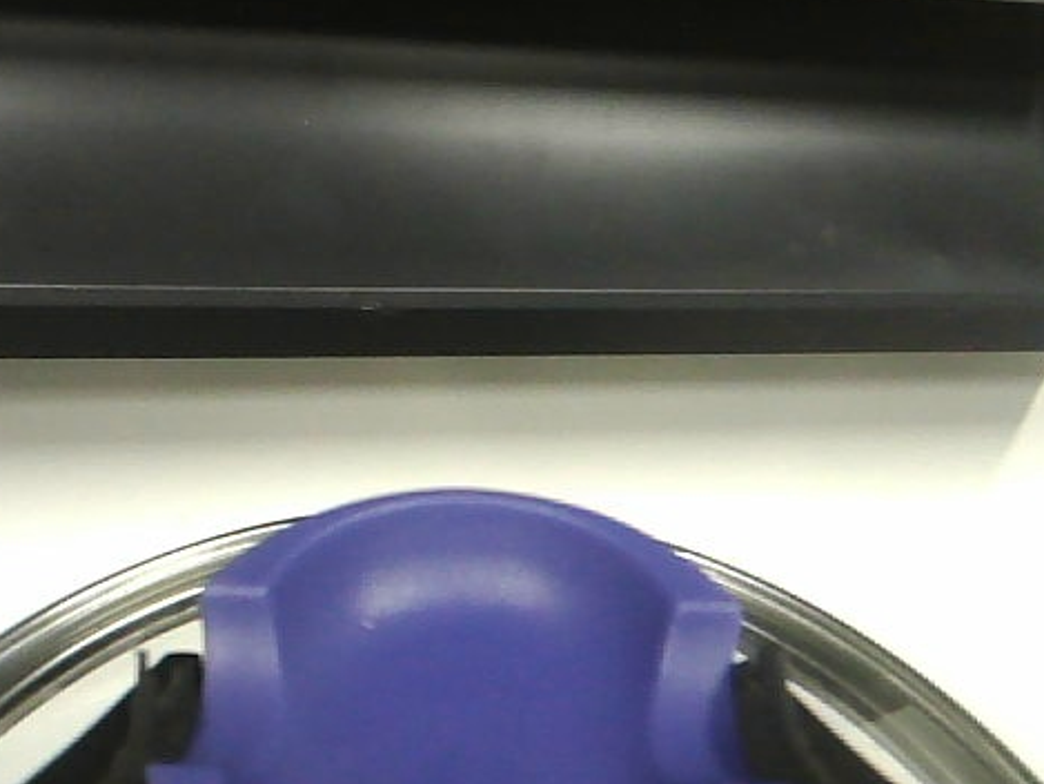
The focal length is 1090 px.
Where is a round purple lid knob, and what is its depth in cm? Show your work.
Pixel: (457, 782)
Opposite edges: (190, 746), (737, 746)
Apparent span = 737 − 190 = 547 px
Actual span ≈ 5.3 cm
Depth = focal length × actual span / apparent span = 1090 × 5.3 / 547 = 10.6 cm
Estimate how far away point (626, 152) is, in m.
0.382
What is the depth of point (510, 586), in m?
0.125
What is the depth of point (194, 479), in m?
0.408
